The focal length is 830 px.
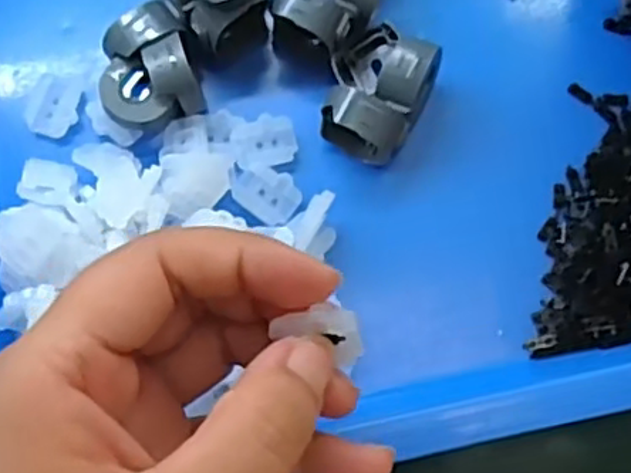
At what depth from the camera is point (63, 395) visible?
0.172m

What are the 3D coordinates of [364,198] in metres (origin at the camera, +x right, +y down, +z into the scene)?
(0.017, -0.013, 0.285)

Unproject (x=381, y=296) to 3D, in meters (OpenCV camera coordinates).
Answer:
(0.022, 0.020, 0.275)

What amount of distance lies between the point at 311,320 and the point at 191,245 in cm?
3.4

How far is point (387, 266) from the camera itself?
0.279 m

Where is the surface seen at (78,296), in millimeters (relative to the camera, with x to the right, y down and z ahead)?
(-53, 13, 183)

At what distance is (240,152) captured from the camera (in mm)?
281

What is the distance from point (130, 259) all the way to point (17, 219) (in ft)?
0.285

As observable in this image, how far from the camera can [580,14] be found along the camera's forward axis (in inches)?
11.89

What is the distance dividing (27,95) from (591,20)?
20.2cm

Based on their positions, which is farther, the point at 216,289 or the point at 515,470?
the point at 515,470

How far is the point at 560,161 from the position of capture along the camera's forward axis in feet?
0.942

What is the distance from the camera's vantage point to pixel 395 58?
0.269 meters

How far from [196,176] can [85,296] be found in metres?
0.090

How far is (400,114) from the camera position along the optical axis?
0.885 ft

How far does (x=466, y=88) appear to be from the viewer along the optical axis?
0.293 meters

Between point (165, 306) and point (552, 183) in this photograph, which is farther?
point (552, 183)

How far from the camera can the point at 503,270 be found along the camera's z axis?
0.910 ft

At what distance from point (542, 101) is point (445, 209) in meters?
0.052

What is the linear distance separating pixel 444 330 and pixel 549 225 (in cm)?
5.1

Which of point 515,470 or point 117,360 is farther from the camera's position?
point 515,470
